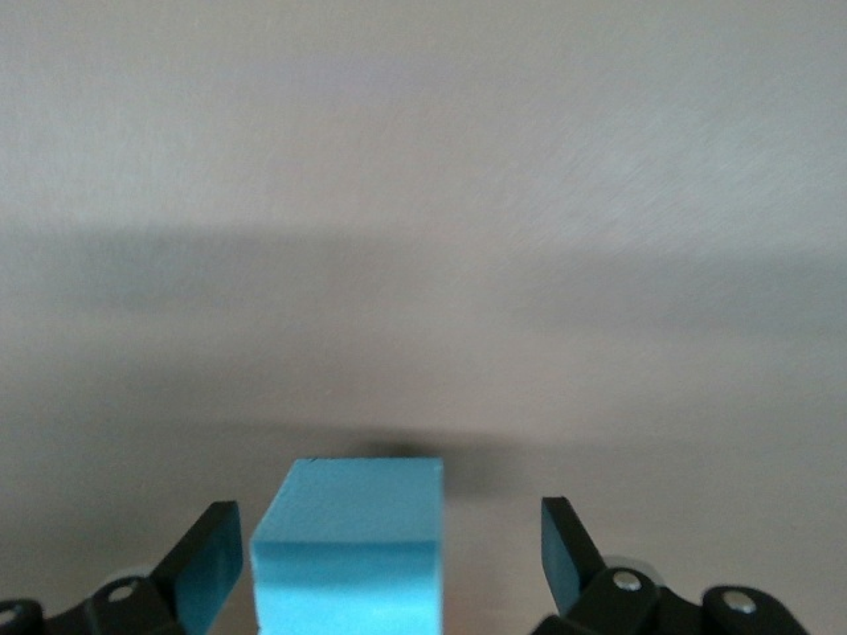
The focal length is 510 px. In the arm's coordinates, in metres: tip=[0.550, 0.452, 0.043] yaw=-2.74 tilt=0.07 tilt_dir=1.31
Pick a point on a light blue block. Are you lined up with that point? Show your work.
Light blue block: pixel (346, 545)
Going straight down, the gripper lands at: (393, 505)
Gap right in the image ≈ -0.010 m
Gap up in the image ≈ 0.002 m
Image right, in the arm's axes = (cos(yaw), sin(yaw)) = (cos(-2.74), sin(-2.74)) = (-0.920, -0.391)
Image up, in the arm's axes = (-sin(yaw), cos(yaw)) = (0.391, -0.920)
Move = gap right · image right + gap up · image up = -0.010 · (-0.920, -0.391) + 0.002 · (0.391, -0.920) = (0.010, 0.002) m
Goal = tip + move = (0.550, 0.452) + (0.010, 0.002) = (0.560, 0.454) m
Length of the move = √(0.010² + 0.002²) = 0.010 m
Lined up (within 0.02 m)? 0.010 < 0.02, so yes
